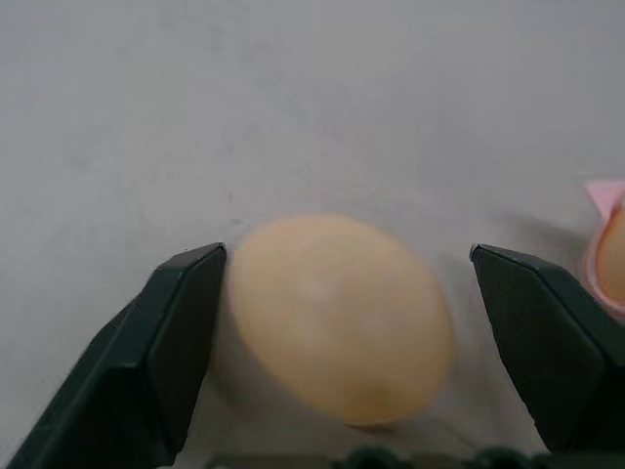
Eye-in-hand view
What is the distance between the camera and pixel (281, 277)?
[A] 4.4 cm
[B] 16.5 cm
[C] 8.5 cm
C
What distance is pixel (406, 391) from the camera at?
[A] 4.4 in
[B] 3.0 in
B
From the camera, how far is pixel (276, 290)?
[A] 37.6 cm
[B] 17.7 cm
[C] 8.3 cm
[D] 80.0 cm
C
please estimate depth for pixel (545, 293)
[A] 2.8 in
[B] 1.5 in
A
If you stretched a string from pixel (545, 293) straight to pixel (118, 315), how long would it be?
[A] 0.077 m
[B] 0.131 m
A
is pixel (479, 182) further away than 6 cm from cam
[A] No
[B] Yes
B
